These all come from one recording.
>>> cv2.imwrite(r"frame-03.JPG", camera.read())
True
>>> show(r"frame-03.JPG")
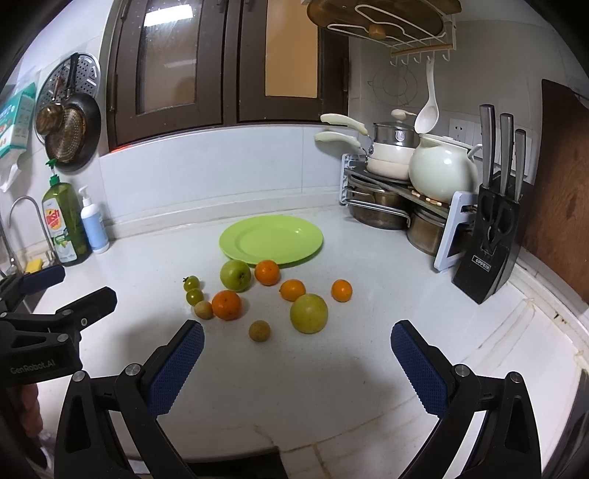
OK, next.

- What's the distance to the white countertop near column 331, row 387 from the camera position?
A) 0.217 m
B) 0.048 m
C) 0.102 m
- A
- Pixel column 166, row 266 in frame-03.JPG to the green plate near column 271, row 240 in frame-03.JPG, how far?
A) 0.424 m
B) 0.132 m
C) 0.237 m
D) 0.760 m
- C
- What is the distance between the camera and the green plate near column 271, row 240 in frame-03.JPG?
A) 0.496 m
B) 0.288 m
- A
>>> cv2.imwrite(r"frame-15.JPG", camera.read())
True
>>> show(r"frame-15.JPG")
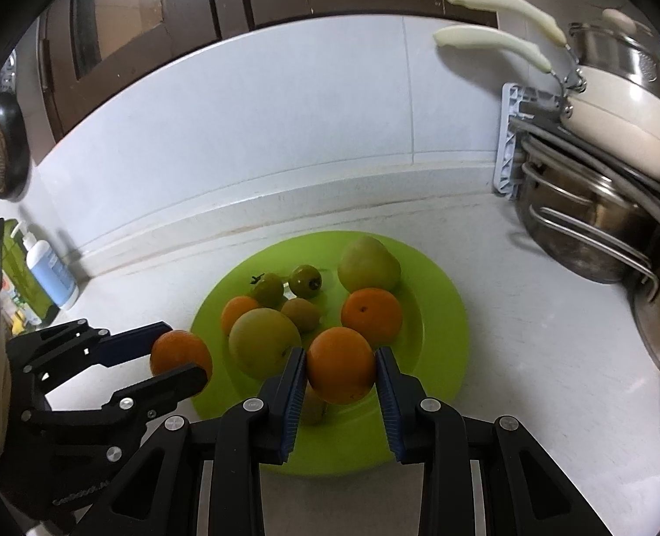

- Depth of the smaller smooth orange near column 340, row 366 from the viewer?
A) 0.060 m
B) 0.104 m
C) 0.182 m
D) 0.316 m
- B
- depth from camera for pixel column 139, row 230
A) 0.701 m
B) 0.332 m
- B
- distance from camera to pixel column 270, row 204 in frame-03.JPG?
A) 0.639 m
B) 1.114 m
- A
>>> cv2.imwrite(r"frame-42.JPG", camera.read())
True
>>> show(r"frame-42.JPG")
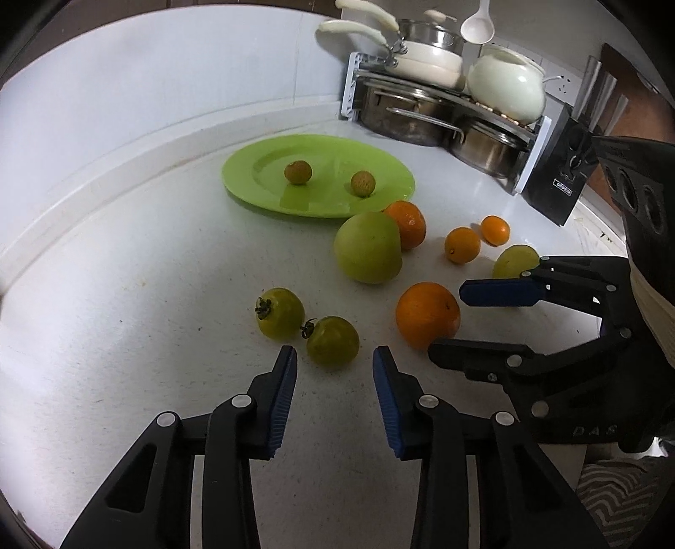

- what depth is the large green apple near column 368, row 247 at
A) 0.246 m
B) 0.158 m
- B
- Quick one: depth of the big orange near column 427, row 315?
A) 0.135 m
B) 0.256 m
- A
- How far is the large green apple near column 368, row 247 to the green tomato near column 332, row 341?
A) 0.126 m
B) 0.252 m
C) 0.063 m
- C
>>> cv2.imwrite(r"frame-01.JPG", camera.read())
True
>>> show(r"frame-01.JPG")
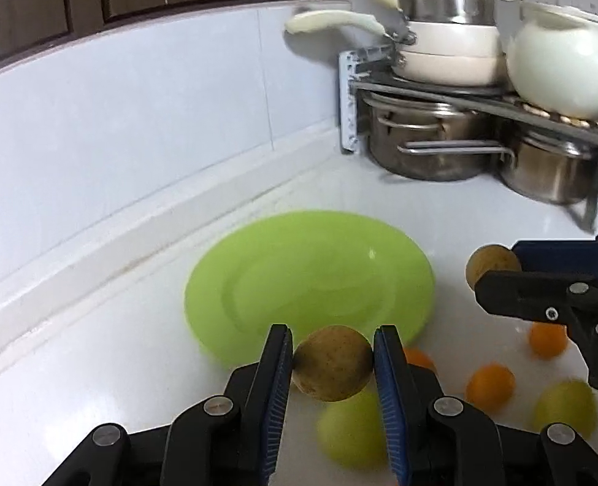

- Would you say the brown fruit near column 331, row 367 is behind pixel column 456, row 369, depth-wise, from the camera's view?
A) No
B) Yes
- A
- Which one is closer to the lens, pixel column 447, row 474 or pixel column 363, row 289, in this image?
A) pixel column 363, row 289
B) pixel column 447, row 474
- B
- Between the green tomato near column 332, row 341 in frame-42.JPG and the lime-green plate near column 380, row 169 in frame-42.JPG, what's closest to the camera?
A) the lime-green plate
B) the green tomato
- B
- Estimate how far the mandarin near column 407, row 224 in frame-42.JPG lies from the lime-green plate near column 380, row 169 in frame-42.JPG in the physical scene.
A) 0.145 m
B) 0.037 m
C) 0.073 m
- A
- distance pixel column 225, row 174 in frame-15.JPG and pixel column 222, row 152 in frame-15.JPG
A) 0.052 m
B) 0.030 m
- B
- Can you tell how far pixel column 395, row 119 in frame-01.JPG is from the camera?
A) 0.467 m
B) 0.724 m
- A
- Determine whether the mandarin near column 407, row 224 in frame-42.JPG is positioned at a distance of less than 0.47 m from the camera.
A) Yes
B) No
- A
